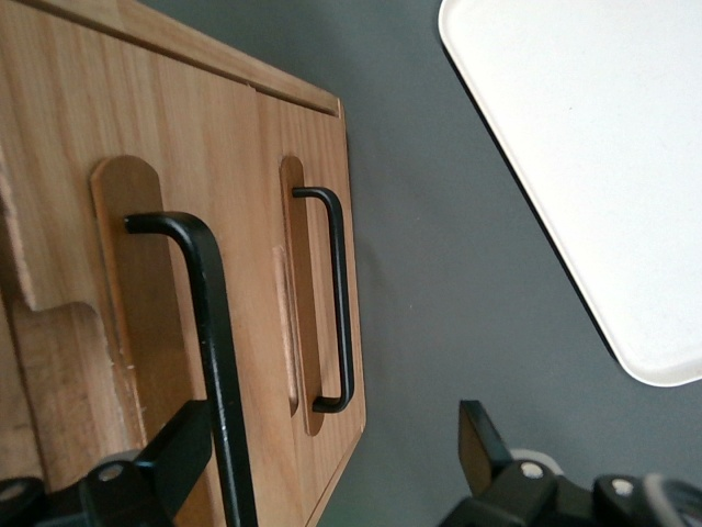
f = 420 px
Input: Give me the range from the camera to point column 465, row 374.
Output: about 425 millimeters
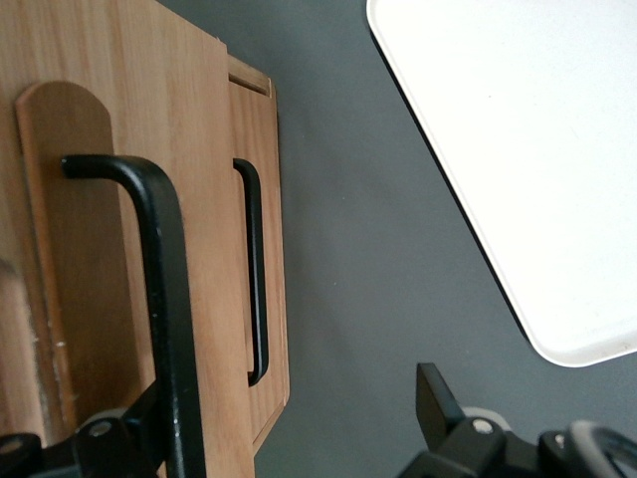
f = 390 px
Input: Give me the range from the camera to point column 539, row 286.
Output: about 341 millimeters
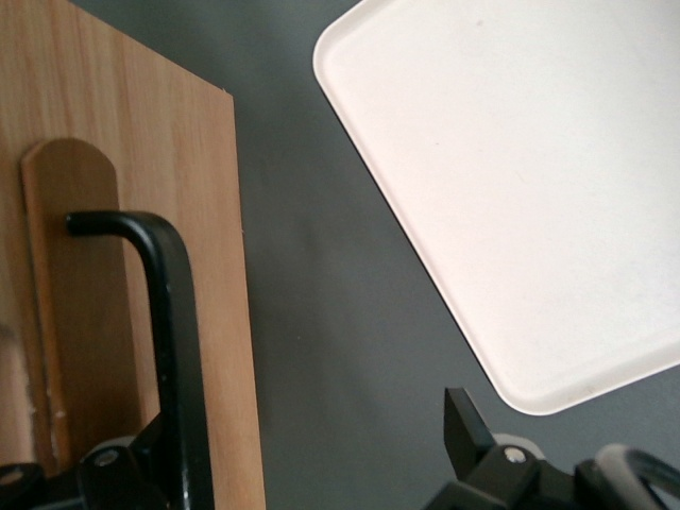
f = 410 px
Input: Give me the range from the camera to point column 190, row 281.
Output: about 123 millimeters
